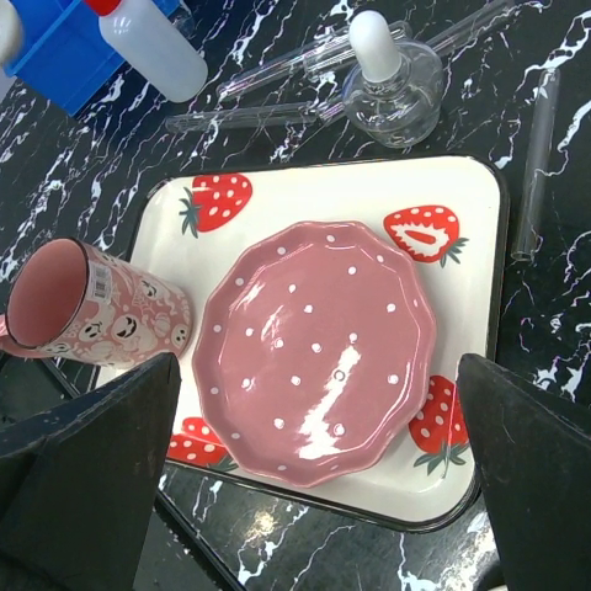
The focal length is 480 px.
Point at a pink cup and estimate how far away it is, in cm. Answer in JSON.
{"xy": [84, 307], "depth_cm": 32.7}
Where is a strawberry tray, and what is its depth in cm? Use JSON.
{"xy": [438, 208], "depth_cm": 36.3}
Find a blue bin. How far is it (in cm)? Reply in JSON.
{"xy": [64, 60], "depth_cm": 55.5}
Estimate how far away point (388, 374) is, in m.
0.33
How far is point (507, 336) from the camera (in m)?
0.32
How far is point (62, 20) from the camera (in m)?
0.53
